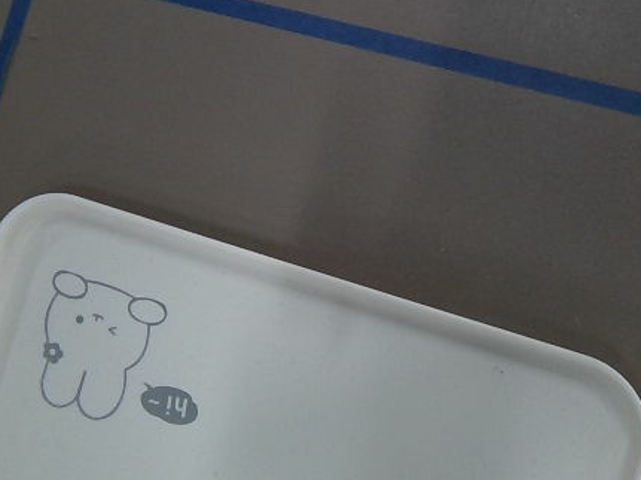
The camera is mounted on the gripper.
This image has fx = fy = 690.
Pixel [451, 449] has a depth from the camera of 296 millimeters.
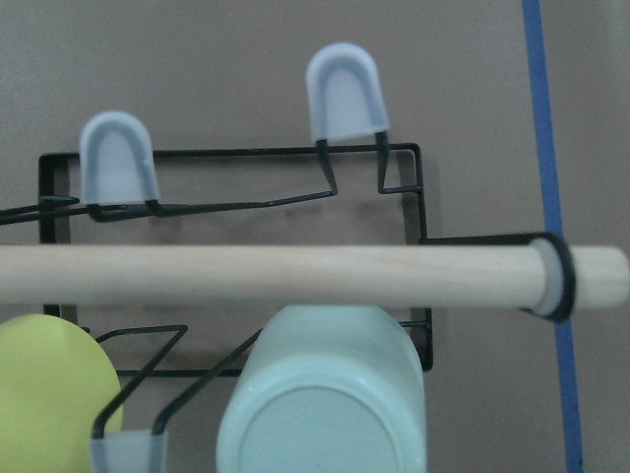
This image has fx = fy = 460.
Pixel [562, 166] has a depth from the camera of 274 millimeters.
